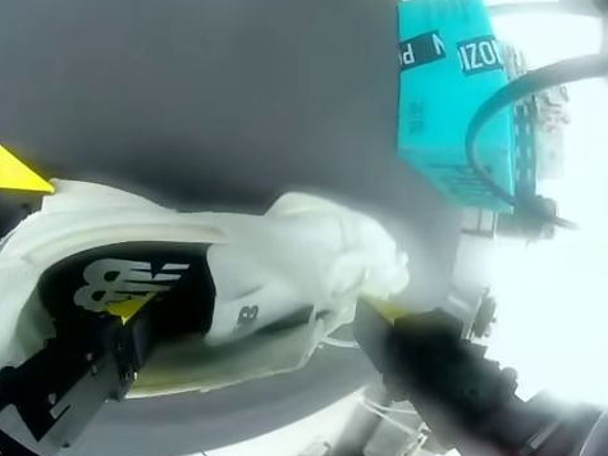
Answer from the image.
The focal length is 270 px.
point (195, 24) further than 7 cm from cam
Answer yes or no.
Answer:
Yes
